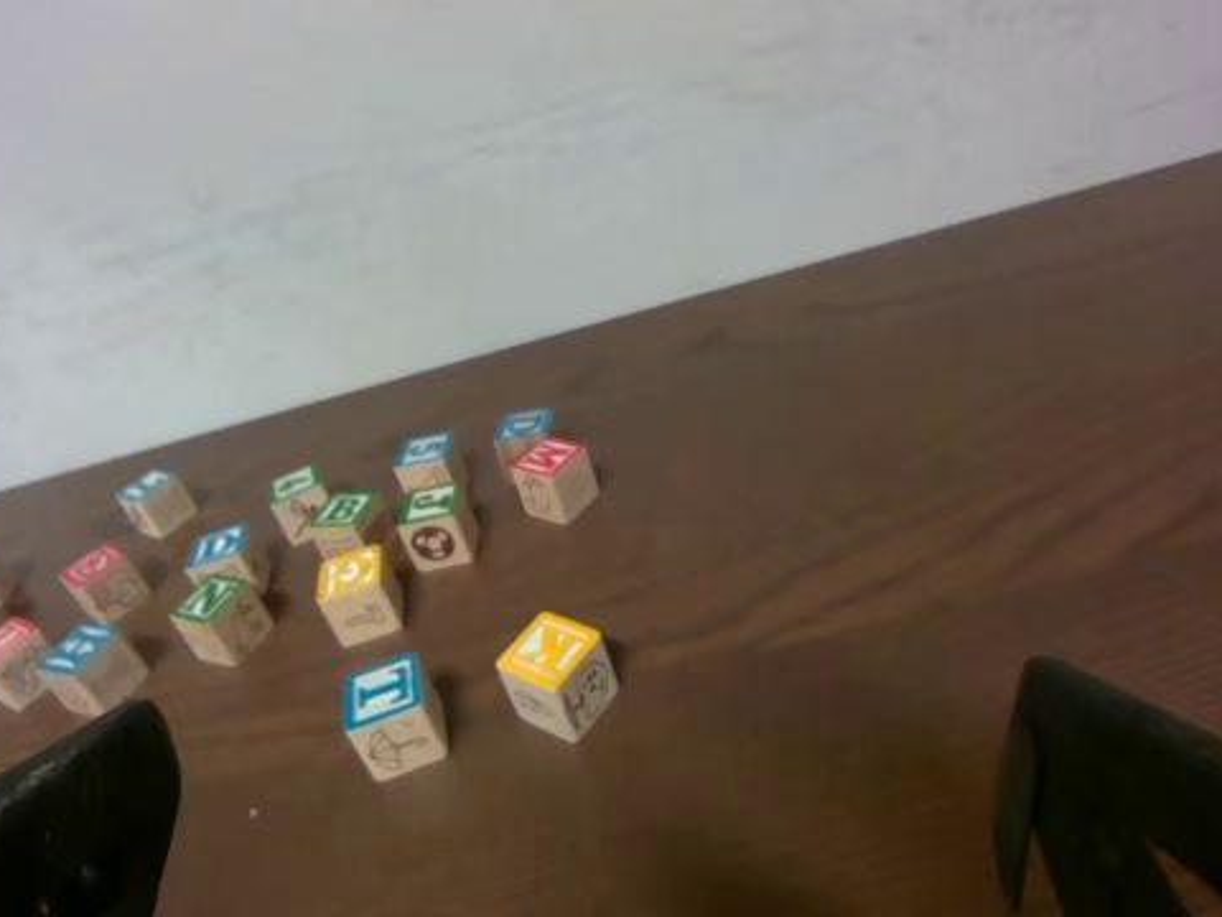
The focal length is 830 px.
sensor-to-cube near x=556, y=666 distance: 294 mm
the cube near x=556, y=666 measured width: 41 mm
